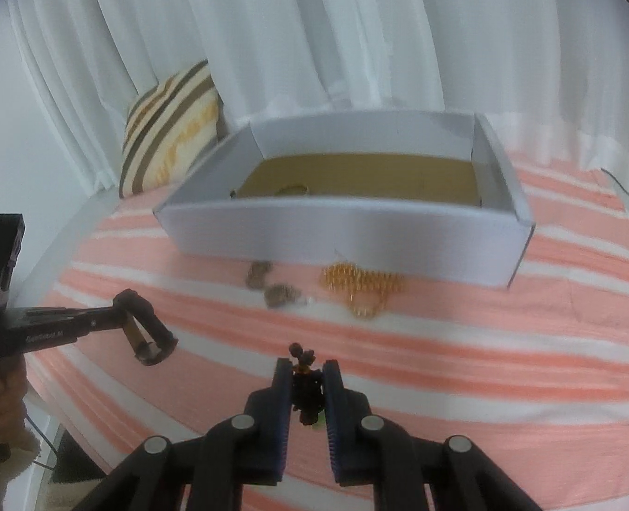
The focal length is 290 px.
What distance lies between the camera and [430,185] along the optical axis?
1.412 feet

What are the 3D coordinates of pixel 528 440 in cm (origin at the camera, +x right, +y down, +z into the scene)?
(19.4, 15.6, 15.9)

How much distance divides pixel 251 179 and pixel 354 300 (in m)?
0.37

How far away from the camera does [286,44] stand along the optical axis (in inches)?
18.80

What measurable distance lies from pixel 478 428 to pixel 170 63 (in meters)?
1.09

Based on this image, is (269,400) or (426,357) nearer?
(269,400)

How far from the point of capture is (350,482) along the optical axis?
57mm

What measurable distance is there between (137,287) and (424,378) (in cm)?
45.3

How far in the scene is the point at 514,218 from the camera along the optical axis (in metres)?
0.22

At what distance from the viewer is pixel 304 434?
0.22 meters

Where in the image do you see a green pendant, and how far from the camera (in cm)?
(304, 388), 10.7 cm

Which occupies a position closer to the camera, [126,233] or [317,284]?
[317,284]

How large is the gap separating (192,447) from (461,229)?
26.8cm

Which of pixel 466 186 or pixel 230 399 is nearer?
pixel 230 399

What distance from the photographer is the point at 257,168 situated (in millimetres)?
594

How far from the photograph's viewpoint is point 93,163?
0.83 metres

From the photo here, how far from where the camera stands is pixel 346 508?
16.3 centimetres

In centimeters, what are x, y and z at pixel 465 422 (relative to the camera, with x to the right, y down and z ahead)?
(13.5, 14.1, 19.3)
